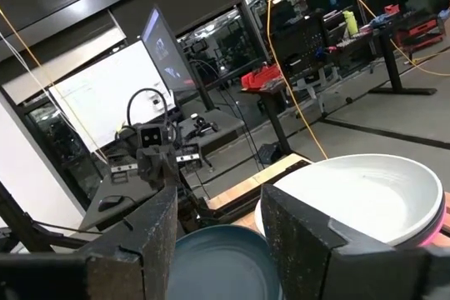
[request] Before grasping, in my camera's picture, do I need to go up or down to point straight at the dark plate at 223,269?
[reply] down
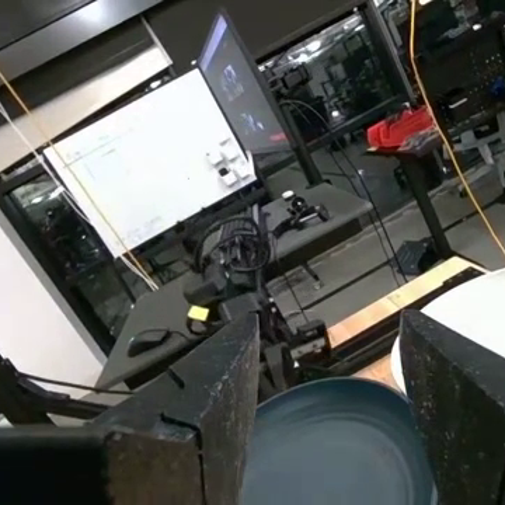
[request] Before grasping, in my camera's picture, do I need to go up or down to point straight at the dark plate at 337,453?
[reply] down
